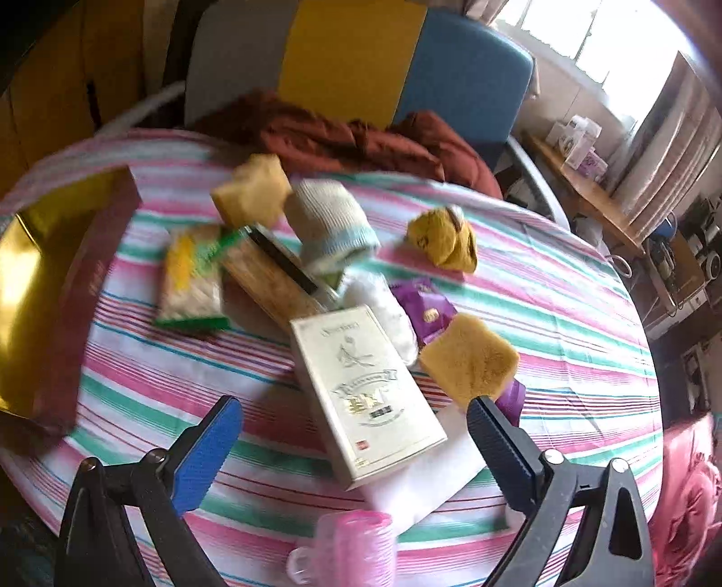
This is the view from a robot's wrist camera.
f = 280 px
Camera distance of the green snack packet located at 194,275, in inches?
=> 7.5
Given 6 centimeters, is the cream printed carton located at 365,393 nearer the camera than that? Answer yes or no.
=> No.
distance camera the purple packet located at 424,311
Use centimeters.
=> 21.4
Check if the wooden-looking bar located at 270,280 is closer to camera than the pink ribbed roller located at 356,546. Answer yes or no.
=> No.
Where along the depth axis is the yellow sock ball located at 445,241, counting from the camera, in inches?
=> 9.9
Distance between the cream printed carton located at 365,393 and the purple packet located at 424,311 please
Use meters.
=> 0.099
